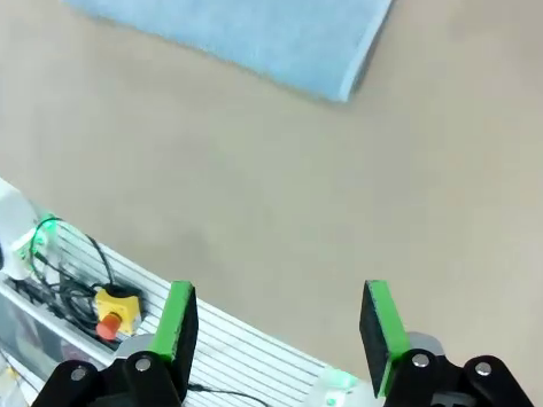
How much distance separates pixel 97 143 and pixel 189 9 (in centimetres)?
20.7

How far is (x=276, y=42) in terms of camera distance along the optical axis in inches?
13.77

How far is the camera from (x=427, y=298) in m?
0.399

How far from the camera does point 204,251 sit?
0.477 m

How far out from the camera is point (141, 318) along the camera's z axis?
79.8 centimetres

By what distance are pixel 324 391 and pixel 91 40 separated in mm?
654

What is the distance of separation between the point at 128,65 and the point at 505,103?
372 mm

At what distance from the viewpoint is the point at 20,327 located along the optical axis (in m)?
0.946

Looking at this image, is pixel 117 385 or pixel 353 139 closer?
pixel 117 385

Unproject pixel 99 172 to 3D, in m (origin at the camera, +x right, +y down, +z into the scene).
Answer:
(-0.215, -0.038, 0.489)

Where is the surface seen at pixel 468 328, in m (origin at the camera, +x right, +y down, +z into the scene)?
(0.210, 0.133, 0.394)

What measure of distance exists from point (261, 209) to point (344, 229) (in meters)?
0.088

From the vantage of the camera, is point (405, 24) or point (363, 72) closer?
point (405, 24)

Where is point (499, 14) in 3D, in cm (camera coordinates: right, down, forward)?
(18.4, -15.1, 27.4)

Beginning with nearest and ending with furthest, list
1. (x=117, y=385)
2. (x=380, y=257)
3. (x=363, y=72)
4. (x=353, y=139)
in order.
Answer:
(x=117, y=385) → (x=363, y=72) → (x=353, y=139) → (x=380, y=257)

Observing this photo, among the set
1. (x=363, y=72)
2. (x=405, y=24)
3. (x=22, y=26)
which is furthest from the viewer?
(x=22, y=26)

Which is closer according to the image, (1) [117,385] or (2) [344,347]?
(1) [117,385]

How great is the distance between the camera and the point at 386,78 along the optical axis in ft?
1.083

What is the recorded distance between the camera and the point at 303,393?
0.725 m

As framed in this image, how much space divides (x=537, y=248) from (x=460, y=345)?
141 millimetres

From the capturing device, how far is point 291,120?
0.376m

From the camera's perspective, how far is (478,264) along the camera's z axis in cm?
36.4

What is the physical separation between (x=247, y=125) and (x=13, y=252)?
63.3cm
